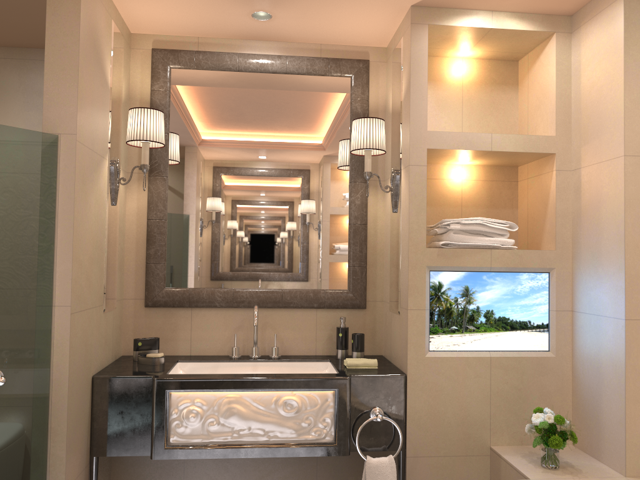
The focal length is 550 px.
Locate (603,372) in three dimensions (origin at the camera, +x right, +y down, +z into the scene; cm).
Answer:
(116, 54, 227)

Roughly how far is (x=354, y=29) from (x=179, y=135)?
103 centimetres

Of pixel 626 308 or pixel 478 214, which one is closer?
pixel 626 308

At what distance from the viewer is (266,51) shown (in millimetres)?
2912

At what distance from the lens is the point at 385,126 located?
2959 millimetres

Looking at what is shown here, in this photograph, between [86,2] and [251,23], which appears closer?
[86,2]

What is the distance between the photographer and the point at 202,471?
105 inches

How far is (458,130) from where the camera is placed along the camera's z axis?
113 inches

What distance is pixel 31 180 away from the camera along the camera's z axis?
4.58 meters

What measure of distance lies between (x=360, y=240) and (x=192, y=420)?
47.4 inches

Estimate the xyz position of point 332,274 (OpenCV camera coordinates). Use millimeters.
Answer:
(63, 177, 2887)

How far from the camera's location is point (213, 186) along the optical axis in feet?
9.31

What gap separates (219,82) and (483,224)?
151 cm

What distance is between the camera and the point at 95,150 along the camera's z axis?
7.51 ft

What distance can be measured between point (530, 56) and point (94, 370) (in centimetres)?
253

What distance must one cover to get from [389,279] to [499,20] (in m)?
1.32

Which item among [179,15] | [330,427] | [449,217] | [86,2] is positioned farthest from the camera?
[449,217]

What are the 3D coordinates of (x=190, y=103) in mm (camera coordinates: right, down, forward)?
(-662, -700, 2843)

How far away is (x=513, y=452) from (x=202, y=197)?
188cm

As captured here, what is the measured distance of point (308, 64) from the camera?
2891 mm

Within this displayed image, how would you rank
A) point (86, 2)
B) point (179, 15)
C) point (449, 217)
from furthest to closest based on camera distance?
1. point (449, 217)
2. point (179, 15)
3. point (86, 2)

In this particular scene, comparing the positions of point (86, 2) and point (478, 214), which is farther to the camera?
point (478, 214)

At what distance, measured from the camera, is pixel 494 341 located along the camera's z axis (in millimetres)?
2493
